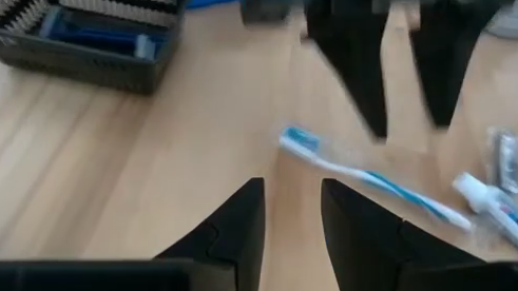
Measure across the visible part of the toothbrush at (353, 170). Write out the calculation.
Real size ~ 16.1 cm
Endpoints: (283, 133), (467, 230)
Size in pixels = sqrt((467 - 283)**2 + (230 - 133)**2) = 208 px
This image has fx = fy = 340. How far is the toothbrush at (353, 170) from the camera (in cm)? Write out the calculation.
Distance = focal length * real size / size in pixels = 340 * 16.1 / 208 = 26.3 cm
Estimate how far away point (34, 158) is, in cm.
24.3
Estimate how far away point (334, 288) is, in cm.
22.1
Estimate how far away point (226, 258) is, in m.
0.060
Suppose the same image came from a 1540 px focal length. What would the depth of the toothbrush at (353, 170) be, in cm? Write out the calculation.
Distance = focal length * real size / size in pixels = 1540 * 16.1 / 208 = 119.2 cm
